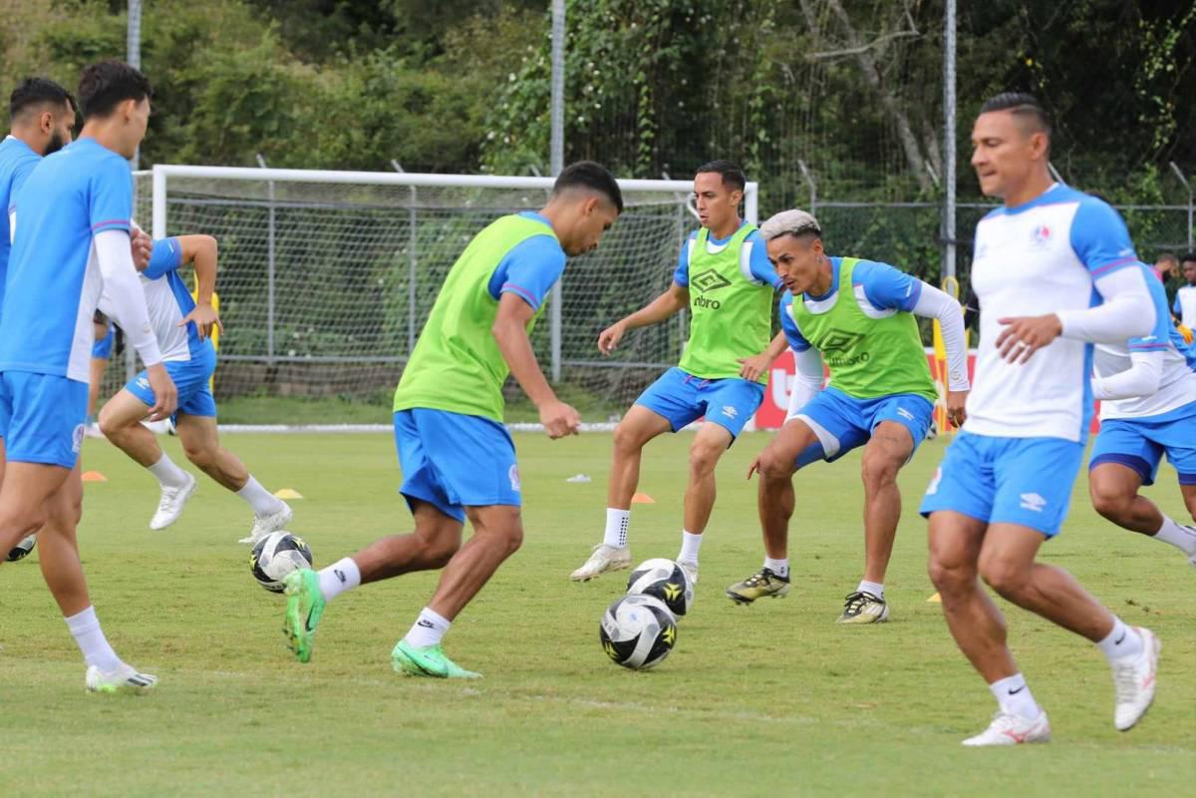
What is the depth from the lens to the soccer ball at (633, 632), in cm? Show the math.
Opposite edges: (599, 632), (677, 632)
Actual size across the line of sight ≈ 29.6 cm
Size in the image = 677 − 599 = 78 px
Focal length ≈ 3800 px
Distance from the camera = focal length × actual size ÷ size in the image = 3800 × 29.6 ÷ 78 = 1442.1 cm
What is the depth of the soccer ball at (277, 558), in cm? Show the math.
Opposite edges: (254, 578), (302, 539)
Actual size across the line of sight ≈ 27.6 cm
Size in the image = √((302 − 254)² + (578 − 539)²) = 62 px
Distance from the camera = focal length × actual size ÷ size in the image = 3800 × 27.6 ÷ 62 = 1691.6 cm
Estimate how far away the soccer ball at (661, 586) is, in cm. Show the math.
Opposite edges: (632, 569), (693, 597)
Actual size across the line of sight ≈ 28.4 cm
Size in the image = √((693 − 632)² + (597 − 569)²) = 67 px
Distance from the camera = focal length × actual size ÷ size in the image = 3800 × 28.4 ÷ 67 = 1610.7 cm
